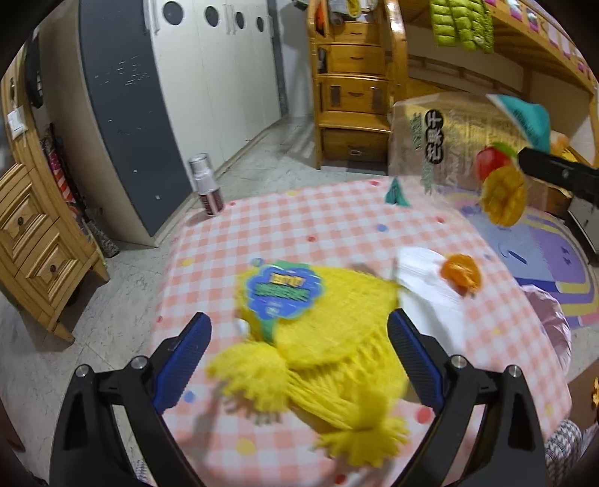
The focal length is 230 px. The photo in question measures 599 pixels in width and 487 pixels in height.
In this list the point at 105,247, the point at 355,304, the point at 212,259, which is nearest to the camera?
the point at 355,304

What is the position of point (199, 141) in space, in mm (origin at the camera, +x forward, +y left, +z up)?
(1106, 561, 631)

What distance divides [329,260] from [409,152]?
14.3 cm

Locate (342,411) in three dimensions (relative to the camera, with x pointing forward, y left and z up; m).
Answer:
(0.123, -0.029, -0.103)

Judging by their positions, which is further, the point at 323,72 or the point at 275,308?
the point at 323,72

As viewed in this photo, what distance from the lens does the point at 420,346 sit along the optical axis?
0.250 feet

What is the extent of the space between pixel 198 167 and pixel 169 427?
0.316 metres

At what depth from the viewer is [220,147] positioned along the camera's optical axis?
4.316ft

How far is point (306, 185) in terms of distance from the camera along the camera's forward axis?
3.971ft

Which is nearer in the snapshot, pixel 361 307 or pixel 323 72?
pixel 361 307

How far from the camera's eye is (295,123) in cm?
214.8

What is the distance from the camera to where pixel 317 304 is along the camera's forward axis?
0.577 ft

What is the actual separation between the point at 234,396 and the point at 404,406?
0.139m

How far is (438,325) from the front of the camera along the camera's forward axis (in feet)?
0.557

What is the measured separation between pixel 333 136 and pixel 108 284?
1.461 m

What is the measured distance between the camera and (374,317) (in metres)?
0.173

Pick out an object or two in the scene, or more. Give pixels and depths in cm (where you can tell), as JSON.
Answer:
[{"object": "pink checkered table", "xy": [300, 232], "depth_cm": 29.5}, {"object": "yellow foam fruit net", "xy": [337, 337]}, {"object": "clear dried-mango snack wrapper", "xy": [461, 142]}]

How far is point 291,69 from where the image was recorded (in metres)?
1.959
